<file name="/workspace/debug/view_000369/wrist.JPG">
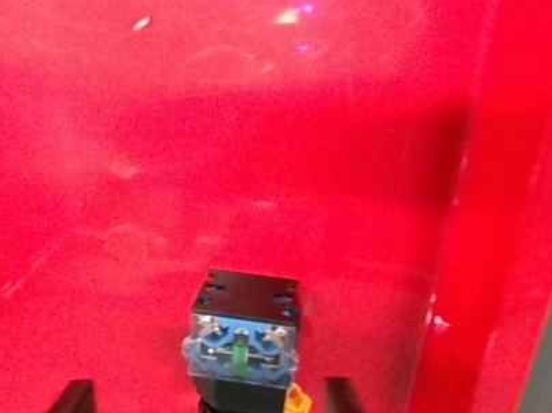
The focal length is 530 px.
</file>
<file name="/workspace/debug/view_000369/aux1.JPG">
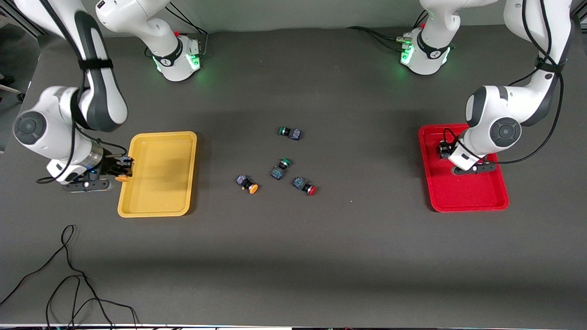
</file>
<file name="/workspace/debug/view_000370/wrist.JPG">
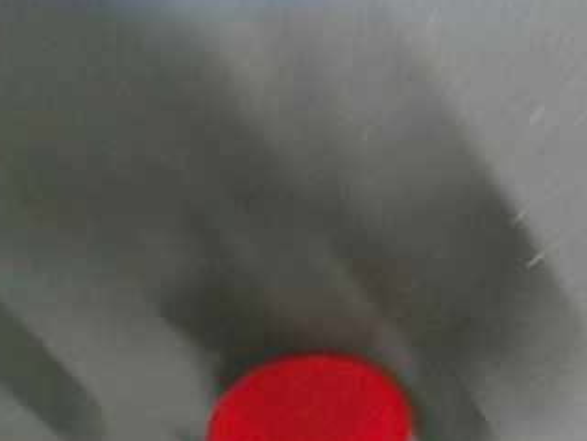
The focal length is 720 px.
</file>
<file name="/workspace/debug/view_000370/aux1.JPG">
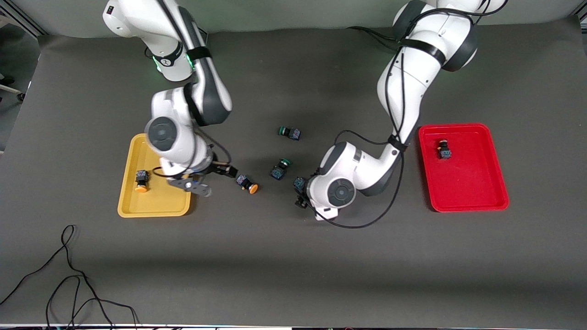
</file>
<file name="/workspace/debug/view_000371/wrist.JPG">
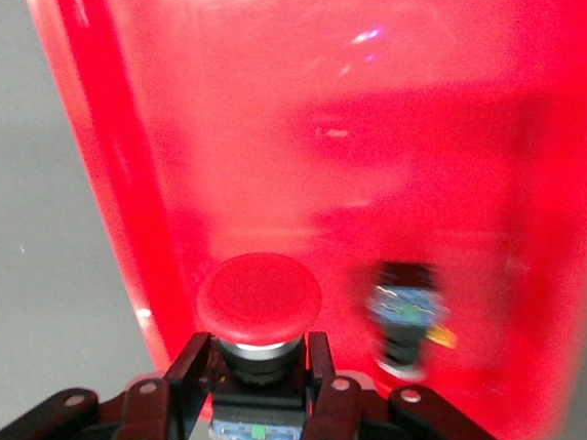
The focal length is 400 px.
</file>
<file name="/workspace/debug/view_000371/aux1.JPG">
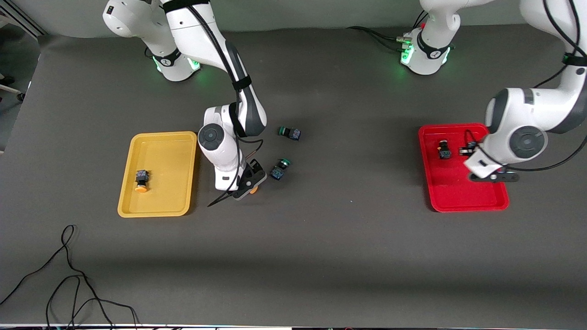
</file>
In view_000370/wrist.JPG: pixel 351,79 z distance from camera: 12.2cm
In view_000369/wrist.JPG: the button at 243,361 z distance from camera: 15.8cm
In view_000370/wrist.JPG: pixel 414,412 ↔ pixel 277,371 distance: 3.2cm
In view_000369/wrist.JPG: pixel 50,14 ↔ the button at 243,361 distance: 11.9cm
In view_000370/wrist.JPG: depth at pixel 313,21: 11.9cm
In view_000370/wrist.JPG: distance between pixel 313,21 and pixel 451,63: 2.3cm
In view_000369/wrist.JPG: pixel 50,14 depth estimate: 15.6cm
